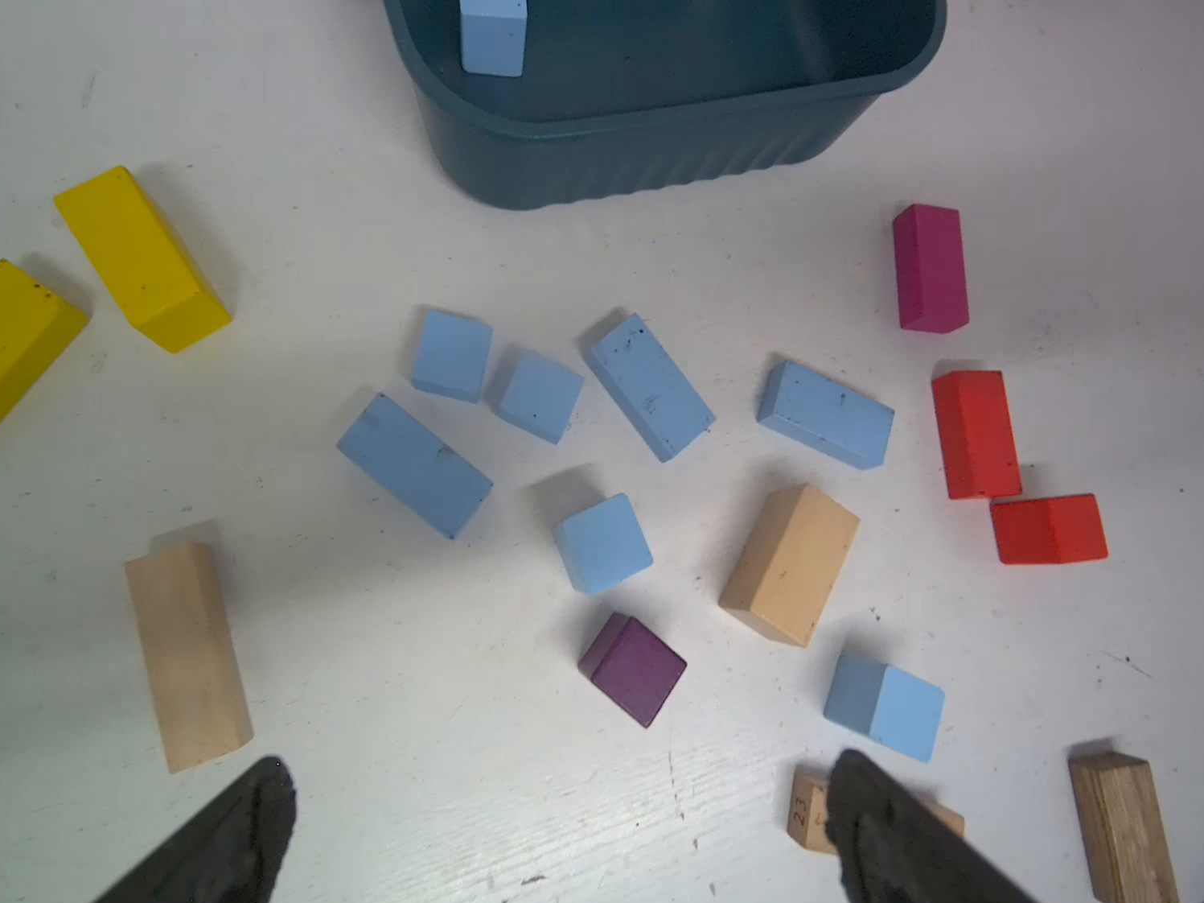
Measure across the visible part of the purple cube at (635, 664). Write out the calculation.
Real size ~ 2.9 cm
Edges: (608, 697), (658, 637)
Apparent size = sqrt((658 - 608)**2 + (697 - 637)**2) = 78 px
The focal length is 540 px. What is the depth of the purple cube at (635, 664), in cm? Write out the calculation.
Depth = focal length * real size / apparent size = 540 * 2.9 / 78 = 20.1 cm
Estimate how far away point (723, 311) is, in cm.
27.4
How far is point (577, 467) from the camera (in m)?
0.250
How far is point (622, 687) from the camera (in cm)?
21.0
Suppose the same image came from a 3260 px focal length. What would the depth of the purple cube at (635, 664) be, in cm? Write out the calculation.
Depth = focal length * real size / apparent size = 3260 * 2.9 / 78 = 121.2 cm
